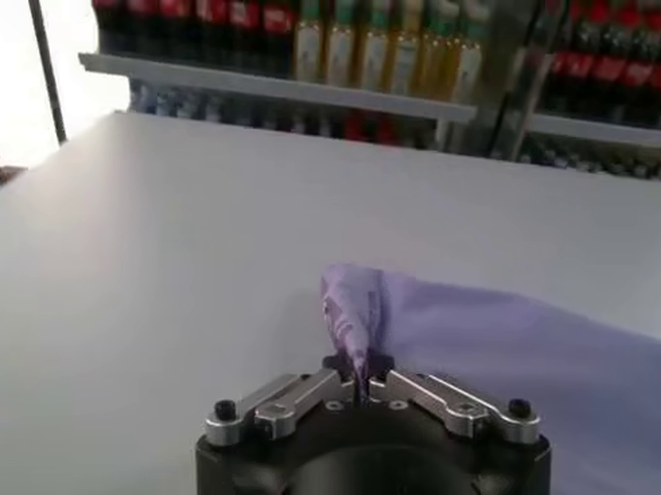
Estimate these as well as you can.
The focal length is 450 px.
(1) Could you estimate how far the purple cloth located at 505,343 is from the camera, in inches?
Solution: 10.8
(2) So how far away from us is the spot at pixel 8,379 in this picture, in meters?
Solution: 0.218
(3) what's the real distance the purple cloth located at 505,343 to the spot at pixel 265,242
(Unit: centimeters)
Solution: 18.5
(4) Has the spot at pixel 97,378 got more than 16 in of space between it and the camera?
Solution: Nope.
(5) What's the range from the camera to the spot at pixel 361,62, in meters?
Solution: 0.988
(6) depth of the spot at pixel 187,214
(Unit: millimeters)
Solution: 363
